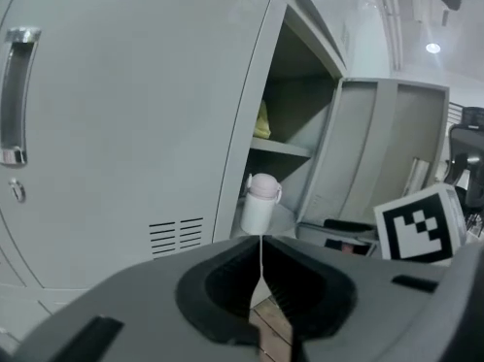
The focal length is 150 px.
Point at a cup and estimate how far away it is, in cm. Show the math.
Position in the image: (259, 205)
Edge pixels: (244, 202), (273, 206)
Size in the image = sqrt((273 - 244)**2 + (206 - 202)**2) = 29 px
Physical size ~ 6.1 cm
Depth = focal length * physical size / size in the image = 150 * 6.1 / 29 = 31.6 cm
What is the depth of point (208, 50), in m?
0.115
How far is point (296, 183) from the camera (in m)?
0.459
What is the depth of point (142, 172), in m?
0.112
